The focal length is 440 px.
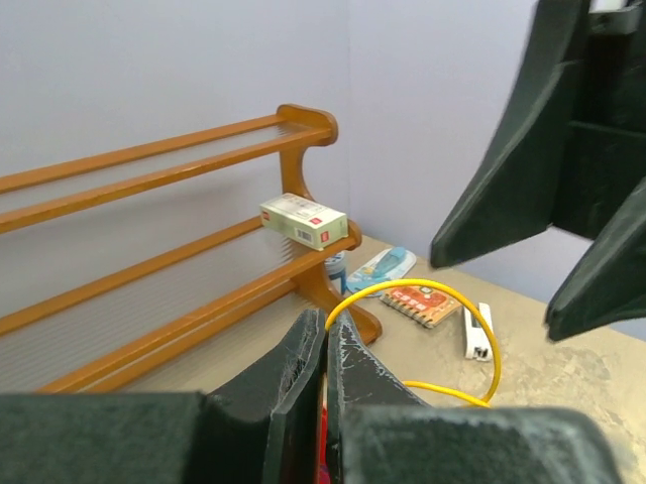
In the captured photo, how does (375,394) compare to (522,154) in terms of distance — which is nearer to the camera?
(375,394)

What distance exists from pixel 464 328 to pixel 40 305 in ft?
1.696

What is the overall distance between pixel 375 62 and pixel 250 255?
0.414 meters

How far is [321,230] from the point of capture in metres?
0.530

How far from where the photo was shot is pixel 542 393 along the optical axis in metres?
0.527

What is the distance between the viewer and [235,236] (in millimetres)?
588

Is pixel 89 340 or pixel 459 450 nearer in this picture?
pixel 459 450

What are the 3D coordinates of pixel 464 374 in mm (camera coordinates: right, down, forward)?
(188, 175, 559)

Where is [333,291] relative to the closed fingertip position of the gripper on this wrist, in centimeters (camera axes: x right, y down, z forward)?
(1.5, 4.9, 50.5)

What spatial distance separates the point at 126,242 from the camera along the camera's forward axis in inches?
21.97

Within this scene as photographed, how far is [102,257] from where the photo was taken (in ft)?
1.773

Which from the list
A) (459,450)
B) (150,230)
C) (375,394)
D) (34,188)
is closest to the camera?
(459,450)

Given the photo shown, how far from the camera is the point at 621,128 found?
6.44 inches

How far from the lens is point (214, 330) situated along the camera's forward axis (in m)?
0.632

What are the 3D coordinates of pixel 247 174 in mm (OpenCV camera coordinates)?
(-113, -101, 666)

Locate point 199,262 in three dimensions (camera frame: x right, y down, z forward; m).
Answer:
(-0.164, 0.028, 0.590)

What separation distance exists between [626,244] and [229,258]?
0.540 metres

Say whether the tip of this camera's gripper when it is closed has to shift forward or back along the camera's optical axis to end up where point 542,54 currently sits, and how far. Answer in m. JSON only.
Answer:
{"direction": "forward", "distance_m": 0.021}

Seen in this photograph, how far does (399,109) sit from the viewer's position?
77.2 centimetres

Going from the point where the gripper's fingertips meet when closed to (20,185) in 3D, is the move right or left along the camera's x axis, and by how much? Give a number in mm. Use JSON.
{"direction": "left", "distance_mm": 274}

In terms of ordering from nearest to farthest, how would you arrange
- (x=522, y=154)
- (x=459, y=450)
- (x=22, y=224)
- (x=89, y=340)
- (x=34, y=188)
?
(x=459, y=450)
(x=522, y=154)
(x=22, y=224)
(x=34, y=188)
(x=89, y=340)

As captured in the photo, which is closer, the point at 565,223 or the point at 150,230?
the point at 565,223

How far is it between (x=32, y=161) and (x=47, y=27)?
13.4cm

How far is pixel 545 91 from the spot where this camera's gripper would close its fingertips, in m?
0.121

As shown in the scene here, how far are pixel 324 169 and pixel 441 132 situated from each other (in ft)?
0.772

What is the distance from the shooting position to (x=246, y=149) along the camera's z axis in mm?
466

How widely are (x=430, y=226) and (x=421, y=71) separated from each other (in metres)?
0.280
